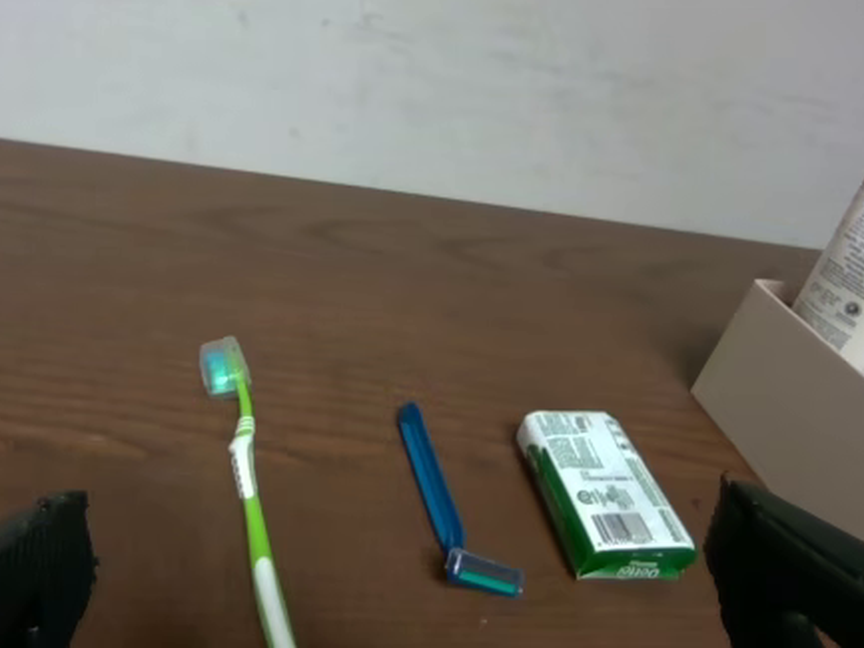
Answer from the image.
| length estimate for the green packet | 8.5 cm |
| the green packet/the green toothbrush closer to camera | the green packet |
